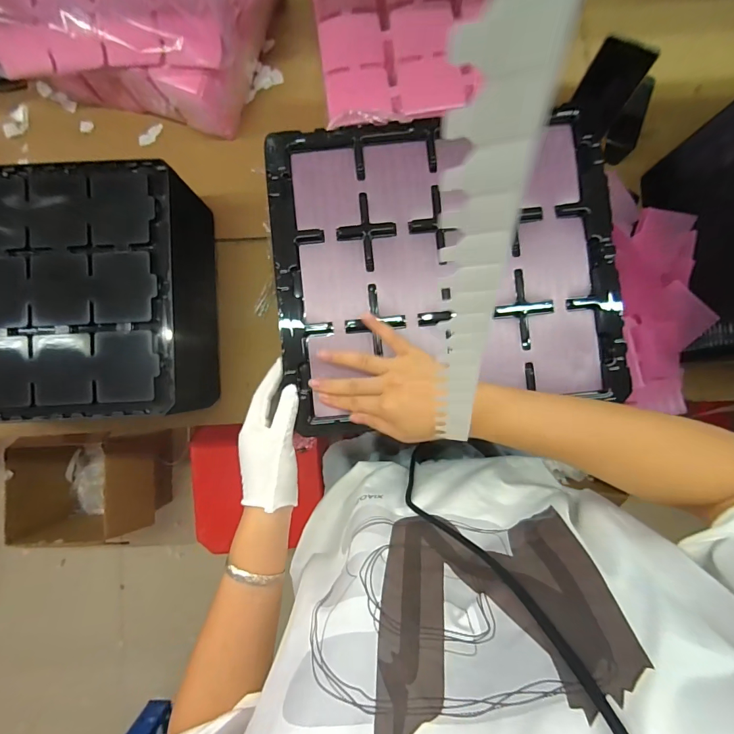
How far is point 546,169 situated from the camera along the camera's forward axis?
442 millimetres

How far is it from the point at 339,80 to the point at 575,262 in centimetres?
43.7

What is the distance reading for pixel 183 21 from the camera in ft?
1.749

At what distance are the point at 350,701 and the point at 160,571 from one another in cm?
162.8

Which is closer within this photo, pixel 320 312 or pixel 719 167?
pixel 320 312

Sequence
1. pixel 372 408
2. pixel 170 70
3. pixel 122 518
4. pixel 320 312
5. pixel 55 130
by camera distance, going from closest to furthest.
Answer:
pixel 372 408 → pixel 320 312 → pixel 170 70 → pixel 55 130 → pixel 122 518

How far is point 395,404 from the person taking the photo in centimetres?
37.9

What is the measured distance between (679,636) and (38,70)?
966mm

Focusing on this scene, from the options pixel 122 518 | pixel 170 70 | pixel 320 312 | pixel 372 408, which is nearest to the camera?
pixel 372 408

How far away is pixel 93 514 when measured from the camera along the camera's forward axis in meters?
1.311

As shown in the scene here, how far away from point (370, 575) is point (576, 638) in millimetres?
130

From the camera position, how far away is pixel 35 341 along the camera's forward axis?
0.526 m

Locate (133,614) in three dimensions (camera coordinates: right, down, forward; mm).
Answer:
(-902, 956, 1493)

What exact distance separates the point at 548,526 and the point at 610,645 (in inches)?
4.37

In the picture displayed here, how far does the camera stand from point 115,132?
2.357 ft

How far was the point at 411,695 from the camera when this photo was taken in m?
0.204

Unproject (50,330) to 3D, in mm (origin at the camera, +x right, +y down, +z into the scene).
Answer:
(-434, -50, 530)

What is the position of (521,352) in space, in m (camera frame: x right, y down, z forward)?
(0.171, -0.016, 0.430)

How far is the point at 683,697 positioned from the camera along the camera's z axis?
176 millimetres

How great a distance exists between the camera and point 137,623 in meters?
1.491

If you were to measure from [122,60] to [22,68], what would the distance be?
0.164 m

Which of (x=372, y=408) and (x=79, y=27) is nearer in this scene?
(x=372, y=408)

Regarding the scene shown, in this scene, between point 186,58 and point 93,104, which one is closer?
point 186,58
